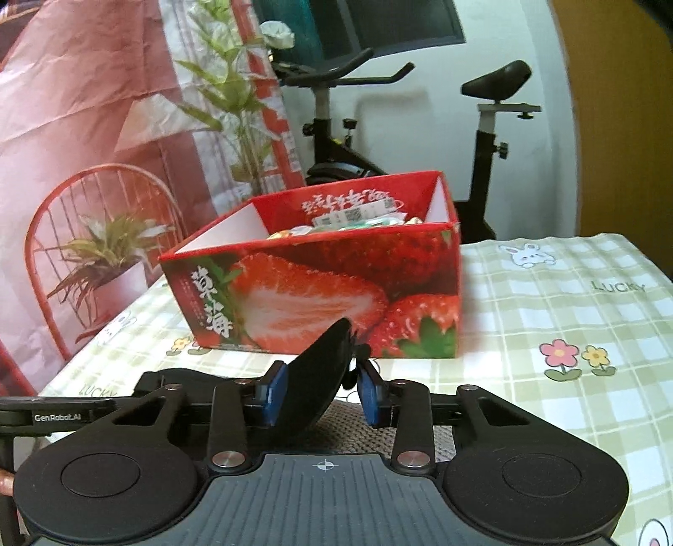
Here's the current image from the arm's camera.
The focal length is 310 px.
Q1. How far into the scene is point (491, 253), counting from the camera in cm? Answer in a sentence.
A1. Relative to the camera, point (491, 253) sits at a depth of 41.4 cm.

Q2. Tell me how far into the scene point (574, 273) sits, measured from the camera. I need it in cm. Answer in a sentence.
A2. Measured from the camera, point (574, 273) is 31.3 cm away.

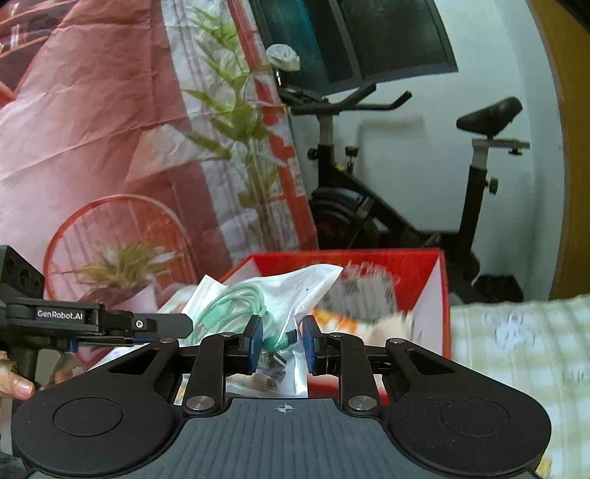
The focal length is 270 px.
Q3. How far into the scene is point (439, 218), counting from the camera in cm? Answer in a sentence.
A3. Relative to the camera, point (439, 218) sits at a depth of 106.8 cm.

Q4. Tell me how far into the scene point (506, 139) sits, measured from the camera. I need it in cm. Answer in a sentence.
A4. Measured from the camera, point (506, 139) is 56.2 cm away.

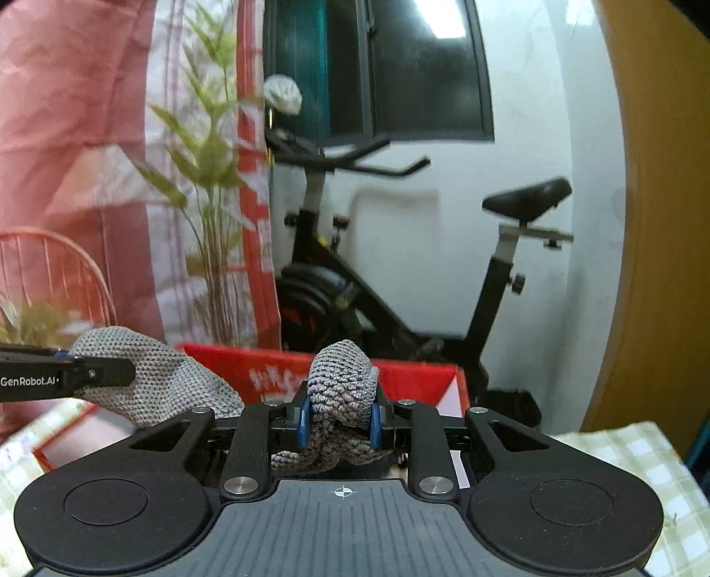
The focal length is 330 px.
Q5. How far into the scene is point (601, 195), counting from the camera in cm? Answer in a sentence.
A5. Relative to the camera, point (601, 195) sits at a depth of 58.6 cm.

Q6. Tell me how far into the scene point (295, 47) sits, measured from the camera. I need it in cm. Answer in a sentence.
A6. Measured from the camera, point (295, 47) is 126.7 cm away.

